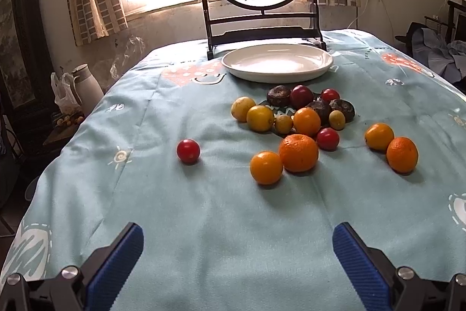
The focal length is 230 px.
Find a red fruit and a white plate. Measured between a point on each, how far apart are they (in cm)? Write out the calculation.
Red fruit: at (187, 150), depth ≈ 28.5 cm
White plate: at (271, 62), depth ≈ 53.4 cm
Difference across the image ≈ 26.6 cm
Depth difference = 53.4 - 28.5 = 24.9 cm
Straight-line distance = √(difference across the image² + depth difference²) = √(26.6² + 24.9²) = 36.4 cm
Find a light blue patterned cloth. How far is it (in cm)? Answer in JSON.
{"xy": [238, 302], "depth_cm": 15.1}
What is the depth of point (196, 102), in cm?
41.3
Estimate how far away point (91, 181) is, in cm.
28.0
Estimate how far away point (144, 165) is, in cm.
30.1
